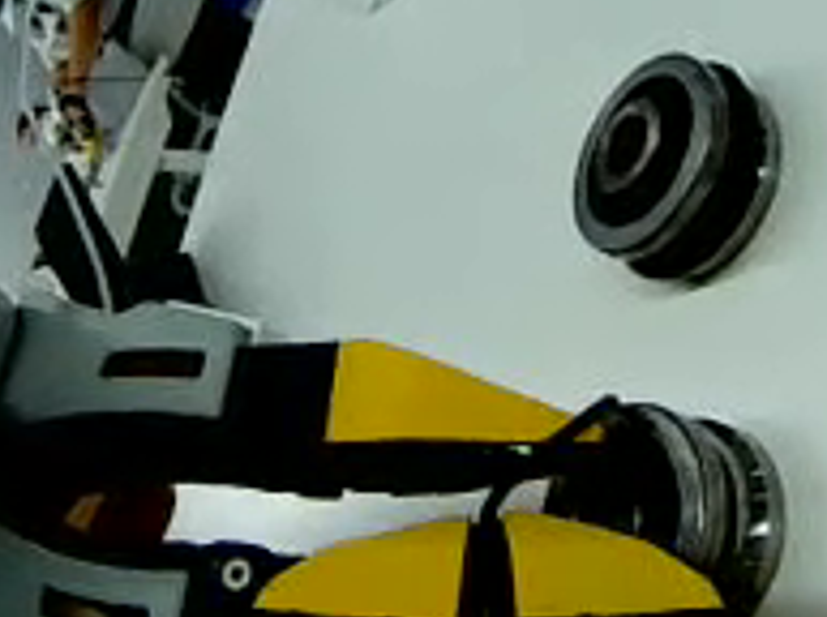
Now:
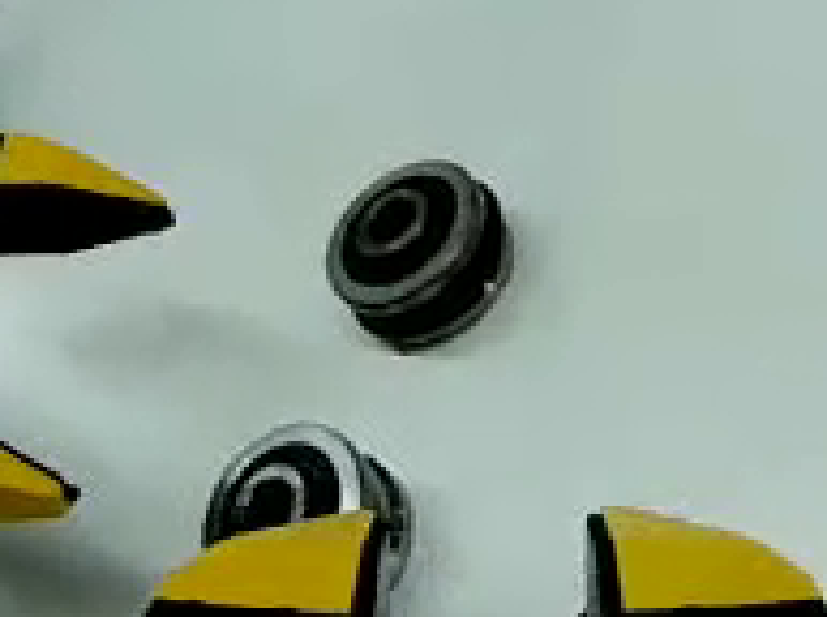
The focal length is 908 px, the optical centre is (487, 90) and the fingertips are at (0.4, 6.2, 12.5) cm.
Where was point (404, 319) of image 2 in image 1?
[682, 245]
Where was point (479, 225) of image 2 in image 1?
[721, 104]
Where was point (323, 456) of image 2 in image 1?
[644, 436]
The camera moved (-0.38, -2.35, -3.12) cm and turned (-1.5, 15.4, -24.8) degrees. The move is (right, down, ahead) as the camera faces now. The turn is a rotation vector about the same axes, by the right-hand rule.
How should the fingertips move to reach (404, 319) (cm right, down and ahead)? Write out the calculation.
Same point in image 1: (682, 245)
Lens distortion: small
Without the rotation = (682, 245) rotated by (1.5, -15.4, 24.8) degrees = (366, 234)
Parallax in y = 234 - 319 = -85 px
Pixels from centre = 234 - 90 = 144 px
Depth = (focal length * move down - pixels from centre * move ahead) / parallax = (908 * (-2.35) - 144 * (-3.12)) / (-85) = (-2133.8 - (-449.28)) / (-85) = -1684.52 / (-85) = 19.8 cm
Right of the camera = (x - centre x) * depth / focal length = (404 - 487) * 19.8 / 908 = -1.8 cm
Down from the camera = (y - centre y) * depth / focal length = (319 - 90) * 19.8 / 908 = 5.0 cm
Offset = (right, down, depth) - fingertips = (-1.8, 5.0, 19.8) - (0.4, 6.2, 12.5) = (-2.2, -1.2, 7.3) cm
If I closed now, would that point be between the fingertips? no
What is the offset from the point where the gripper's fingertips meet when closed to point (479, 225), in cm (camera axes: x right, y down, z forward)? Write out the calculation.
Same point in image 1: (721, 104)
Lens distortion: small
Without the rotation = (721, 104) rotated by (1.5, -15.4, 24.8) degrees = (458, 123)
Parallax in y = 123 - 225 = -102 px
Pixels from centre = 123 - 90 = 33 px
Depth = (focal length * move down - pixels from centre * move ahead) / parallax = (908 * (-2.35) - 33 * (-3.12)) / (-102) = (-2133.8 - (-102.96)) / (-102) = -2030.84 / (-102) = 19.9 cm
Right of the camera = (x - centre x) * depth / focal length = (479 - 487) * 19.9 / 908 = -0.2 cm
Down from the camera = (y - centre y) * depth / focal length = (225 - 90) * 19.9 / 908 = 3.0 cm
Offset = (right, down, depth) - fingertips = (-0.2, 3.0, 19.9) - (0.4, 6.2, 12.5) = (-0.6, -3.2, 7.4) cm
If I closed now, would that point be between the fingertips? no
